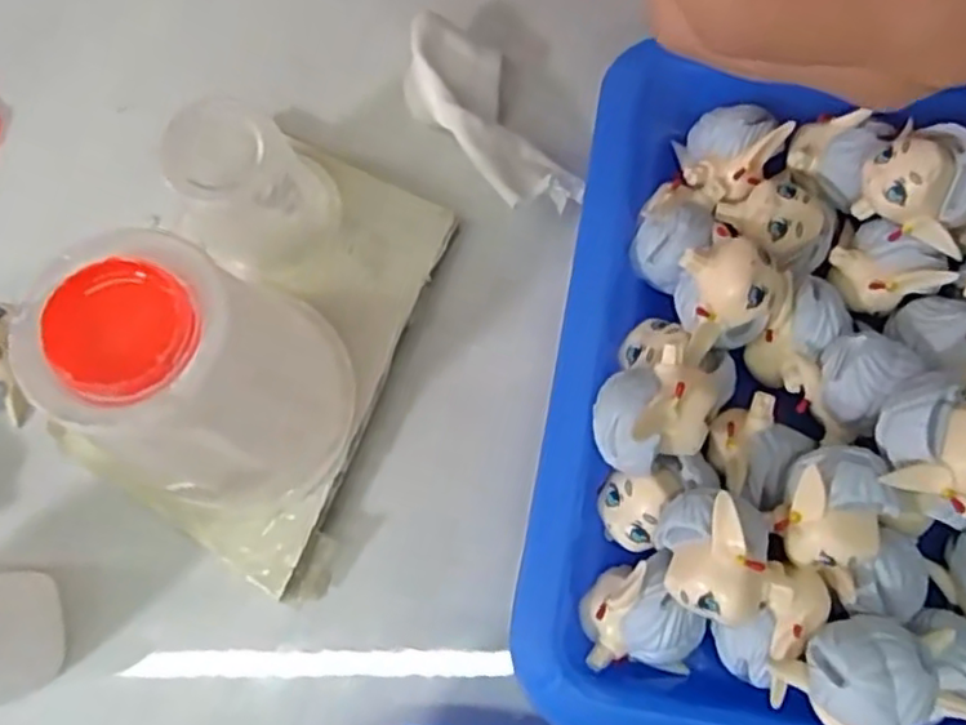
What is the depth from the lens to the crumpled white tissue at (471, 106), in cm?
22.4
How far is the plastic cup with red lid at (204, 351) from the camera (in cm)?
17.9
